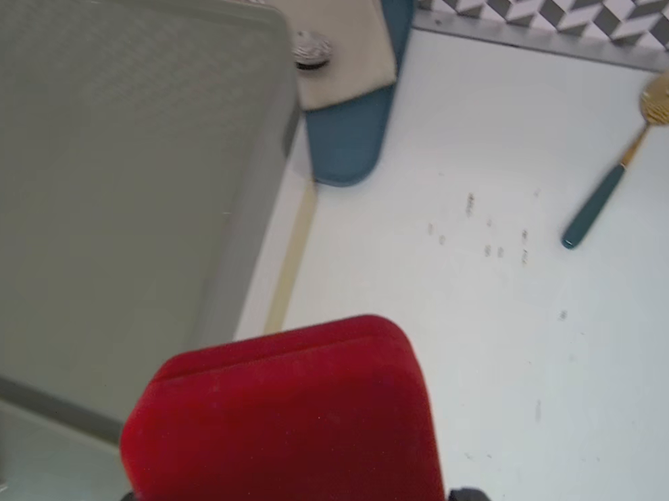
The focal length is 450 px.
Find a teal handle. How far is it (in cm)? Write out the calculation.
Location: (591, 208)
Edges: (566, 246), (621, 164)
Size in the image = sqrt((621 - 566)^2 + (246 - 164)^2) = 99 px
Actual size ≈ 8.9 cm
Depth = focal length * actual size / size in the image = 450 * 8.9 / 99 = 40.5 cm
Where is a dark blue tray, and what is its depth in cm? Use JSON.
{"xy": [348, 126], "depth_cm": 44.0}
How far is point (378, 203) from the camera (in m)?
0.42
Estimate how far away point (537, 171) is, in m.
0.41
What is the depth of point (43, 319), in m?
0.20
